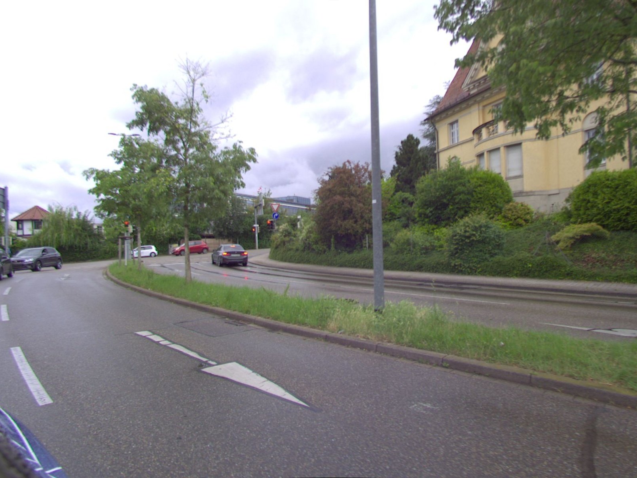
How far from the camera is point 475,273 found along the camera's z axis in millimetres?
15723

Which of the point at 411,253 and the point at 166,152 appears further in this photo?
the point at 411,253

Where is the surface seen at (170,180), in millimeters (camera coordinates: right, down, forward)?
(-4157, -1605, 11411)

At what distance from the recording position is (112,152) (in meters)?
17.1

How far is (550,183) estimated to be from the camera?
827 inches

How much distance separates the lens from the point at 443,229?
1932 cm

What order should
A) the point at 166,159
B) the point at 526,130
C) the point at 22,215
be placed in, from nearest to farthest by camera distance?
the point at 526,130 → the point at 166,159 → the point at 22,215

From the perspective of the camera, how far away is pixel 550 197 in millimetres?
20980

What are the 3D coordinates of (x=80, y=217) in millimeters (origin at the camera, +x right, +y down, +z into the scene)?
(-31965, -2780, 54891)

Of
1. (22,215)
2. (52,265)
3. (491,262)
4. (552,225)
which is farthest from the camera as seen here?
(22,215)

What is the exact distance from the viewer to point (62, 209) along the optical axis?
52.6 metres

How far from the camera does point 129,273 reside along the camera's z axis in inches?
751

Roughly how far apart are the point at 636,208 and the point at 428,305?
9.96m

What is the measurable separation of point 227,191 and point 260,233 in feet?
157

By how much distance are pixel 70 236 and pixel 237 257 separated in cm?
3729

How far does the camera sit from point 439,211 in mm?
20408

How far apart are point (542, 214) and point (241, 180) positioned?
13810 mm

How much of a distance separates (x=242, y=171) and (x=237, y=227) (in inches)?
1776

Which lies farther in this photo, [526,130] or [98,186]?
[98,186]

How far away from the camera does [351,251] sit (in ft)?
77.5

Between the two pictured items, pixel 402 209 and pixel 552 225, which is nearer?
pixel 552 225

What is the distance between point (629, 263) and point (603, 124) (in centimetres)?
1014

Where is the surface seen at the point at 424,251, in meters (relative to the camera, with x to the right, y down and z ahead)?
(5.14, 0.57, 18.93)
